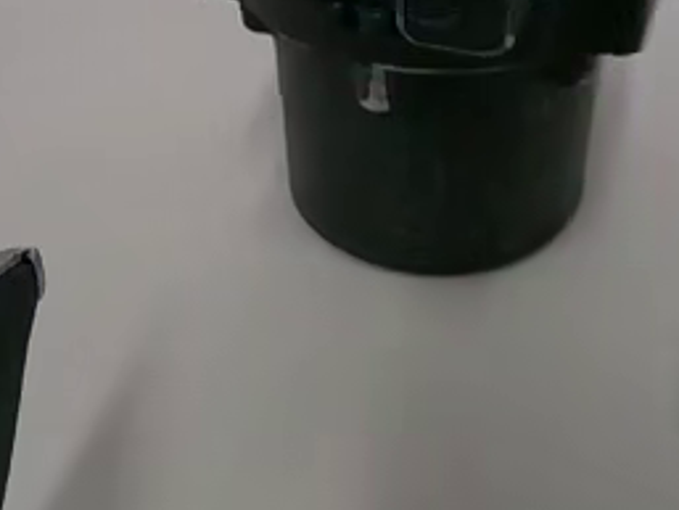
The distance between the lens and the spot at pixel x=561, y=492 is 12.1 cm.
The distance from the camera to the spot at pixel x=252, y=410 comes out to 13.4 cm.
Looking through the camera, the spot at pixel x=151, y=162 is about 17.4 cm away.
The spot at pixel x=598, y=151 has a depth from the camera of 16.9 cm.
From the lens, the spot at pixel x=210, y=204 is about 16.5 cm away.
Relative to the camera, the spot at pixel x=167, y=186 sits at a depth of 16.9 cm.
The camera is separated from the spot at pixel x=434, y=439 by 12.9 cm.
